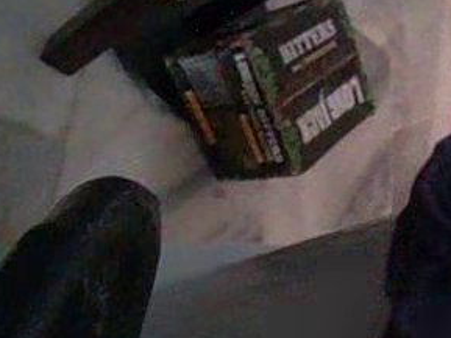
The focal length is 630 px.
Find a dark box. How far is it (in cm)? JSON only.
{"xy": [273, 88], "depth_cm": 82.2}
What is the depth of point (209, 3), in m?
0.902
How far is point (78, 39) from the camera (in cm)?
71.8
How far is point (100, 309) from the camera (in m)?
0.074
